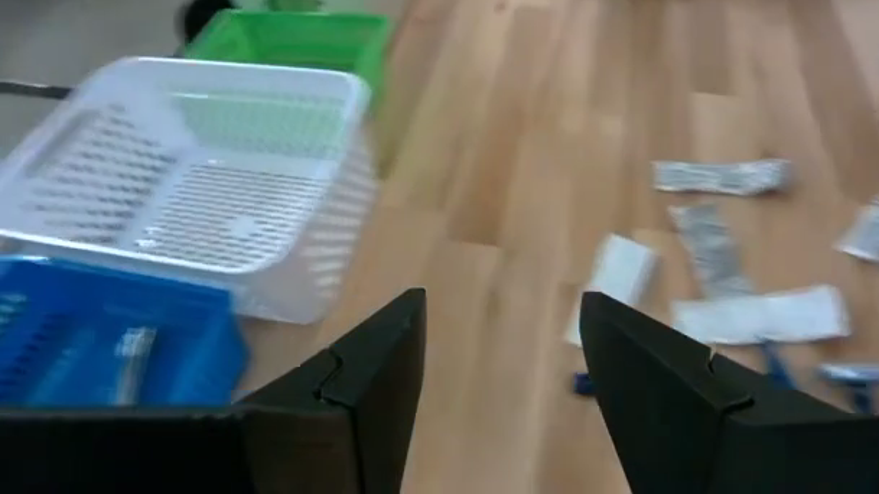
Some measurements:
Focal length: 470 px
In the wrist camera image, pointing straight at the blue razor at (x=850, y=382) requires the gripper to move down.
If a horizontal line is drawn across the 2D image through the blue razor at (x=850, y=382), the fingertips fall above it.
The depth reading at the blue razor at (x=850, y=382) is 9.4 inches.
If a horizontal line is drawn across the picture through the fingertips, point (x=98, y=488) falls below it.
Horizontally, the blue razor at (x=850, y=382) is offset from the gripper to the right.
